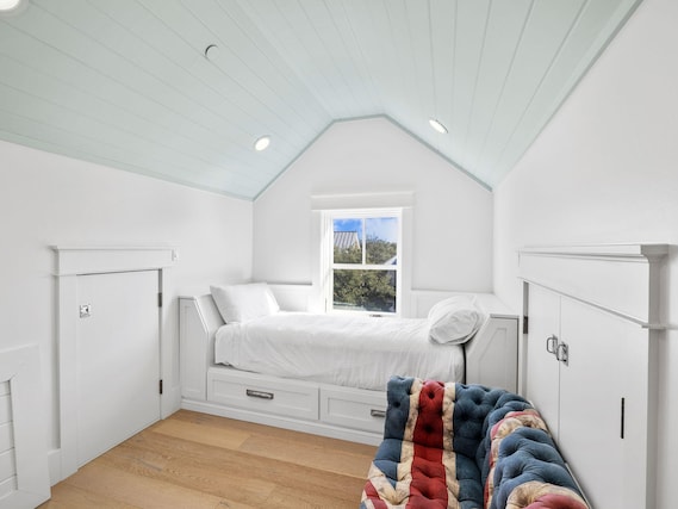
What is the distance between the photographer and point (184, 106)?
220cm

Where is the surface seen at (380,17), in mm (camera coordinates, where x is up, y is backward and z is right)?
(1125, -1605, 197)

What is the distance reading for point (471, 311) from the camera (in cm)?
229

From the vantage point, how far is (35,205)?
6.05 feet

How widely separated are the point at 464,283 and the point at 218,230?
2.52 m

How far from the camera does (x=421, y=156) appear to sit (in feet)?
11.3

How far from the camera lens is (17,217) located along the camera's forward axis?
5.78 feet

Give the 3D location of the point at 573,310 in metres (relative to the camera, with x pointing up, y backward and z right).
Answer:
(-0.20, -1.19, 0.82)

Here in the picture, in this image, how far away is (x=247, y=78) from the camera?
230 cm

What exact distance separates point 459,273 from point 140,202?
9.46 feet

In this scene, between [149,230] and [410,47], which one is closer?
[410,47]

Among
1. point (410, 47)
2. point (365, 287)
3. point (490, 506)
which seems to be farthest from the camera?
point (365, 287)

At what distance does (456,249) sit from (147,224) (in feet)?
9.12

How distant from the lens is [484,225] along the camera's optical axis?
3303mm

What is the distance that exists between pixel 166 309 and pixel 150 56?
71.7 inches

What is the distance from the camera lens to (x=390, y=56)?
1.95 metres

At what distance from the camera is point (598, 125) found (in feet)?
3.47

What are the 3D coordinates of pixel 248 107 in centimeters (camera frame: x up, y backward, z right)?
(112, -257, -69)

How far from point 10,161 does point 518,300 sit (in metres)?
2.93

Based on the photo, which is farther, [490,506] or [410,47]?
[410,47]

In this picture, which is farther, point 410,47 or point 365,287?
point 365,287

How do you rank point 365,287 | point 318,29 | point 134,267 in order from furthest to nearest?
point 365,287 → point 134,267 → point 318,29

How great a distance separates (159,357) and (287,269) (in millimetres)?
1628
